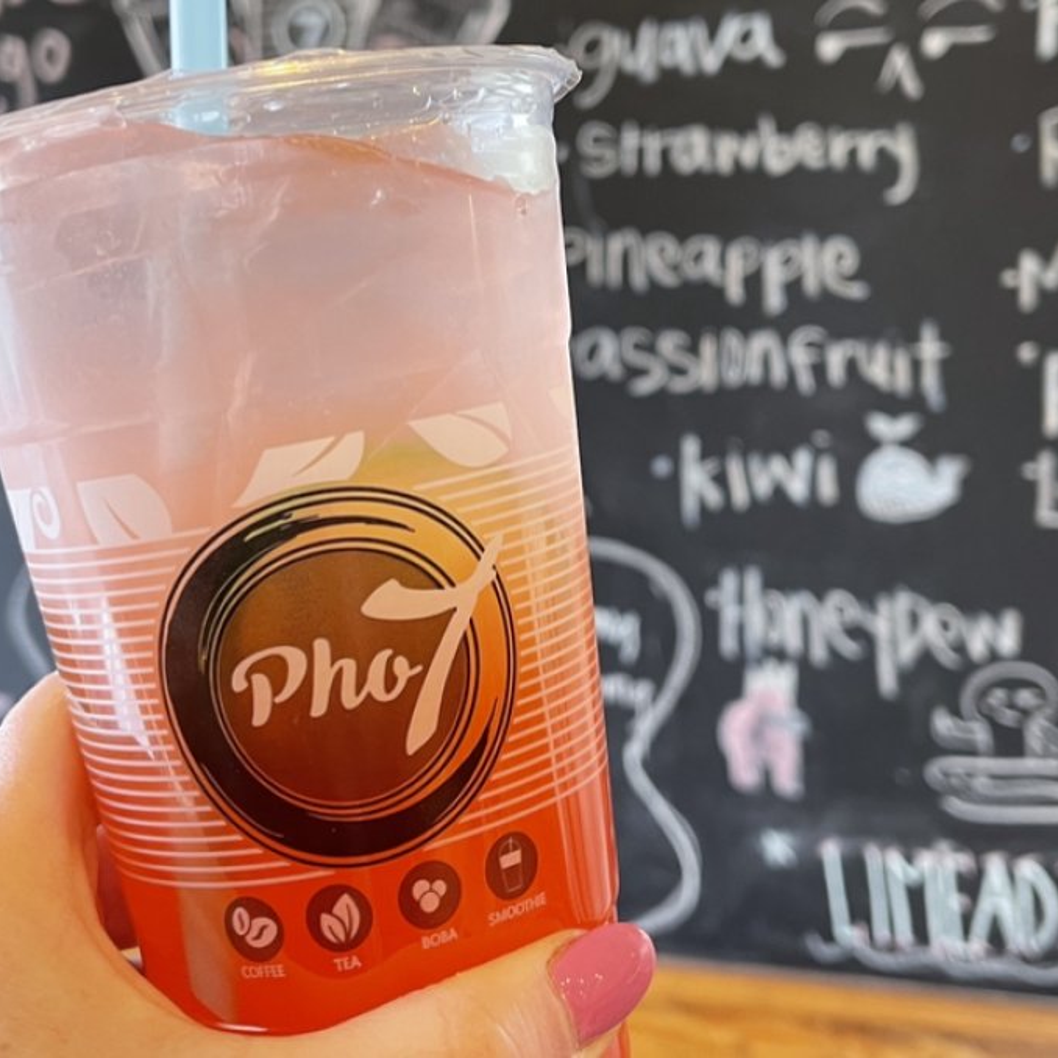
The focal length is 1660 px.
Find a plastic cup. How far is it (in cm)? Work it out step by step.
Position in the image: (295, 504)
Edge pixels: (213, 77), (392, 991)
Size in the image = √((392 − 213)² + (991 − 77)²) = 931 px
Actual size ≈ 13.2 cm
Depth = focal length × actual size ÷ size in the image = 1660 × 13.2 ÷ 931 = 23.5 cm
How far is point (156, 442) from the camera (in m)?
0.231
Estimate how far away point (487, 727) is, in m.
0.240
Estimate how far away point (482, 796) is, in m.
0.240
